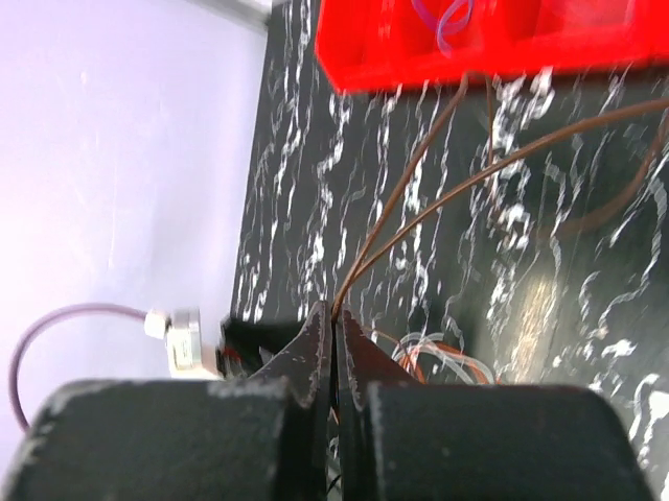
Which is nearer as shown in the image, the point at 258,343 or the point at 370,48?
the point at 258,343

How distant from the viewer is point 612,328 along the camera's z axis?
348 millimetres

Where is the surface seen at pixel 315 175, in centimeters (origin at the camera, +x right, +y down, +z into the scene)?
(-3.7, -12.4, 64.1)

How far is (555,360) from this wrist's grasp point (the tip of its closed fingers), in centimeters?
32.0

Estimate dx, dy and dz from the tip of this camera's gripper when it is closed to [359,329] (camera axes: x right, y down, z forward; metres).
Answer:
(0.008, 0.002, -0.034)

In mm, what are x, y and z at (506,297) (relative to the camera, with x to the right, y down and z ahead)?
(171, 44, 417)

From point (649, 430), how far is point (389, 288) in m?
0.50

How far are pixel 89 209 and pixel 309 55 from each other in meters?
0.44

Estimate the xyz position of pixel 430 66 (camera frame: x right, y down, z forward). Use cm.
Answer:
(9.8, -20.2, 43.6)

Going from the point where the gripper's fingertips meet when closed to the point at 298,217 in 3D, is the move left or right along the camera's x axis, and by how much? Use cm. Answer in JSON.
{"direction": "left", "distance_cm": 6.4}

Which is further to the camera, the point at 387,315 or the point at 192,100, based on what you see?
the point at 192,100

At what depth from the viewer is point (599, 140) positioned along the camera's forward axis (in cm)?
35.8

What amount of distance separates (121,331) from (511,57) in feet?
2.48

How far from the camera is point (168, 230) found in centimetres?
77.3

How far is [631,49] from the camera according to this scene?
0.31 meters

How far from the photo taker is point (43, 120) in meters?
0.61

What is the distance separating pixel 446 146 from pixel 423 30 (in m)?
0.13

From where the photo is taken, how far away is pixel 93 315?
0.72 metres

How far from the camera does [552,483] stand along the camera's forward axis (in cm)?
2.9

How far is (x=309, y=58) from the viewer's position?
25.84 inches

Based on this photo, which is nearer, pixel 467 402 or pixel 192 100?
pixel 467 402

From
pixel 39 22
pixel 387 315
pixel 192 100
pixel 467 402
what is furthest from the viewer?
pixel 192 100

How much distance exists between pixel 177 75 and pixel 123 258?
0.34m

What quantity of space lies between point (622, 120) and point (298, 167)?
44.9 cm

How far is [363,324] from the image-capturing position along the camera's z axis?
0.12 meters

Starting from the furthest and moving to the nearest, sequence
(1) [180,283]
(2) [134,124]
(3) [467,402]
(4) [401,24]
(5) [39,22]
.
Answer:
(1) [180,283] → (2) [134,124] → (5) [39,22] → (4) [401,24] → (3) [467,402]

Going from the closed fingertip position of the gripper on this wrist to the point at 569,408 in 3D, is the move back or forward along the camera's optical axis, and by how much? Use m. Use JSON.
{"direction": "back", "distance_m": 0.117}
